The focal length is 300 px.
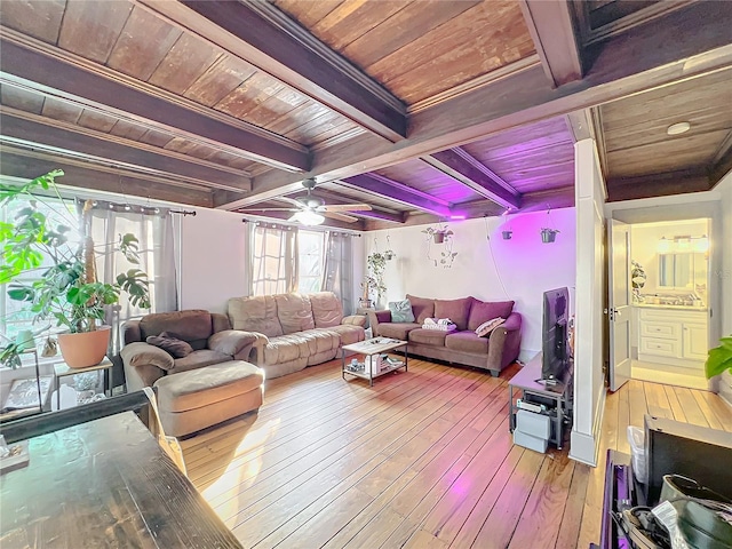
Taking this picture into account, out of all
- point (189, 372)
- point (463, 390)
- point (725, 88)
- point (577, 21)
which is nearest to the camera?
point (577, 21)

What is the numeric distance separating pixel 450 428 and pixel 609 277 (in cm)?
249

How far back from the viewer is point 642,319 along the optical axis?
4.56 metres

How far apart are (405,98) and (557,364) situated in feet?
8.07

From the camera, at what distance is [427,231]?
18.1ft

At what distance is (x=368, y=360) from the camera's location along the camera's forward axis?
3.75m

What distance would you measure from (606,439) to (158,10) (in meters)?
3.87

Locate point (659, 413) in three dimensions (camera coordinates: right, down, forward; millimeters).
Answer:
(2839, 1345, 2924)

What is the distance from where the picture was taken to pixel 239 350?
347 centimetres

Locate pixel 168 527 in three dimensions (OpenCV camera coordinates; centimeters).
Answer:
(-43, 55, 66)

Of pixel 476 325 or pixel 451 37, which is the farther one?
pixel 476 325

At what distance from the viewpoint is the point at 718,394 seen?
3350mm

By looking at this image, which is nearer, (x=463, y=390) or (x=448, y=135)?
(x=448, y=135)

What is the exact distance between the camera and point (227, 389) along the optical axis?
270 centimetres

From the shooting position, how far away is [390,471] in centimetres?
212

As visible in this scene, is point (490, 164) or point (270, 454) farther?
point (490, 164)

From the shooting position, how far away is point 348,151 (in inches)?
95.4

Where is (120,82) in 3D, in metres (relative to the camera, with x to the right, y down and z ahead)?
(-1.35, -1.06, 1.67)

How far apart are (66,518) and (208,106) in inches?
82.7

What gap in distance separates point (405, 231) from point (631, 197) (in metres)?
3.35

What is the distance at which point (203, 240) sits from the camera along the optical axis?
416 cm

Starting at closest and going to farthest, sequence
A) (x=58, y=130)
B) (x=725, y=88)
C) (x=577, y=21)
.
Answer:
(x=577, y=21) → (x=725, y=88) → (x=58, y=130)

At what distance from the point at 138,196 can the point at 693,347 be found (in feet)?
23.9
